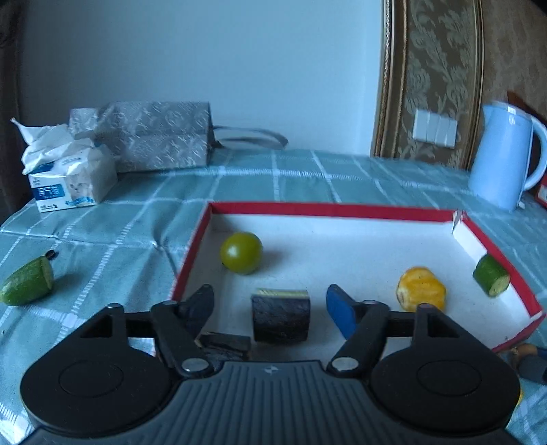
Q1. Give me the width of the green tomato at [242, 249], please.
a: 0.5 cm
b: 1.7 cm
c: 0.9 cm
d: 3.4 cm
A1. d

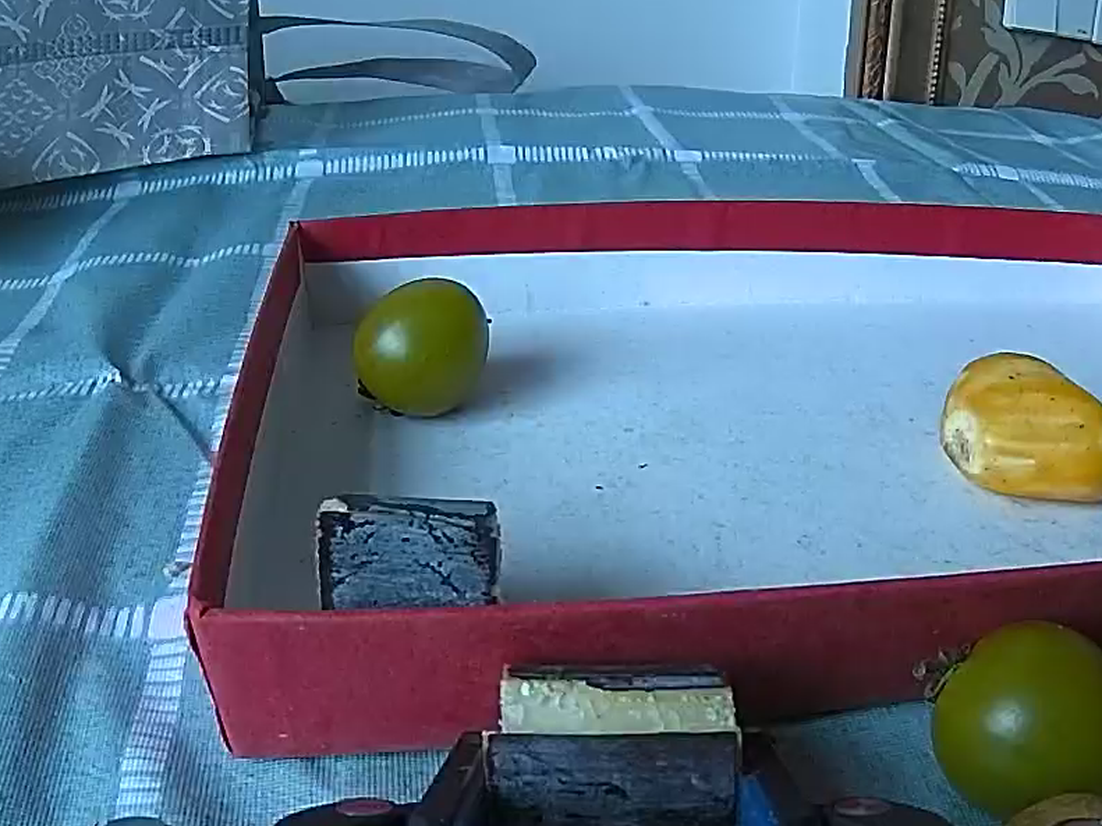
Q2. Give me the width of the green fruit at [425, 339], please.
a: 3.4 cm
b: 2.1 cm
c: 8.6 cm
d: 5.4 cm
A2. a

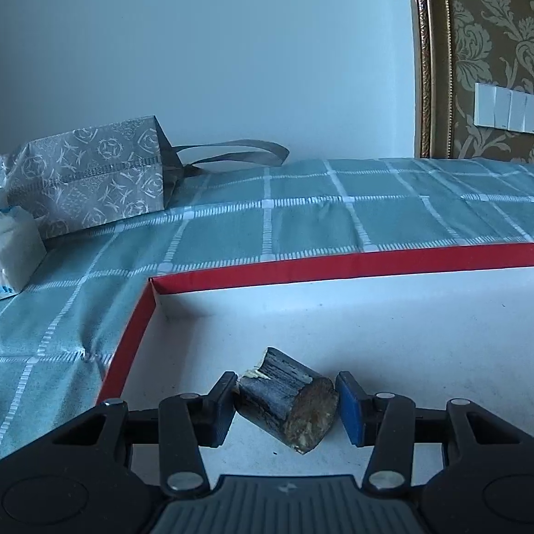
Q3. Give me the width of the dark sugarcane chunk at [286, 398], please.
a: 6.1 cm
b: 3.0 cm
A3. b

